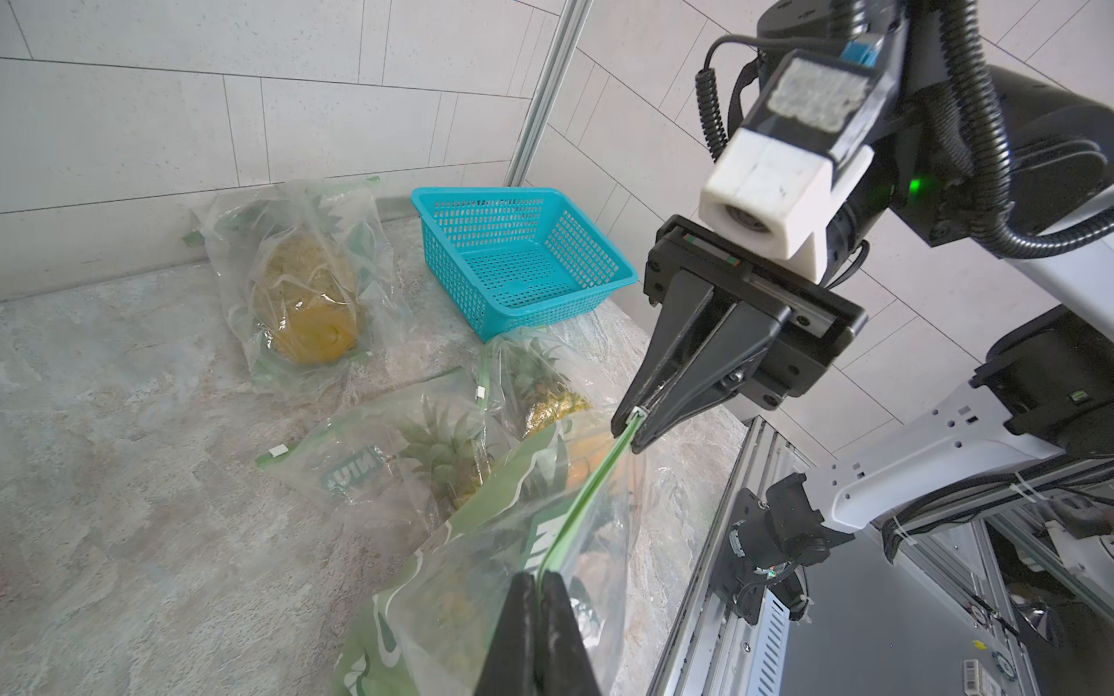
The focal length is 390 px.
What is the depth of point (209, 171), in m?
0.451
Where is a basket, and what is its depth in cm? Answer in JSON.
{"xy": [520, 257], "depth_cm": 77.6}
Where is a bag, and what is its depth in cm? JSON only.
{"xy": [296, 242], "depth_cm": 39.9}
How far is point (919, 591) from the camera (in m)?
0.672
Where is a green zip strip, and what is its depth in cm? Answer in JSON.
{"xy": [554, 559], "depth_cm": 9.8}
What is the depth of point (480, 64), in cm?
62.9
